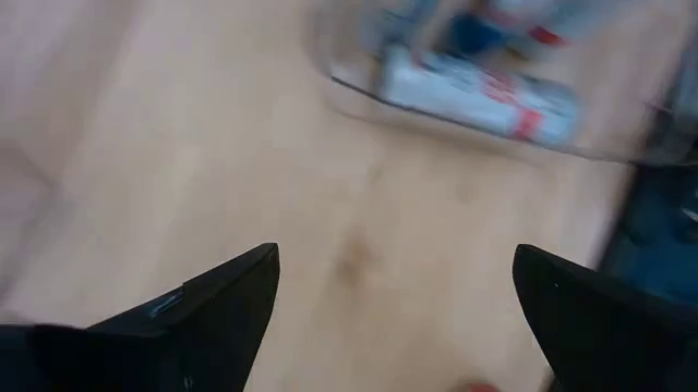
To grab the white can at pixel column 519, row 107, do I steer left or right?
right
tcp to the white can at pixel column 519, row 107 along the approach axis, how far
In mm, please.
188 millimeters
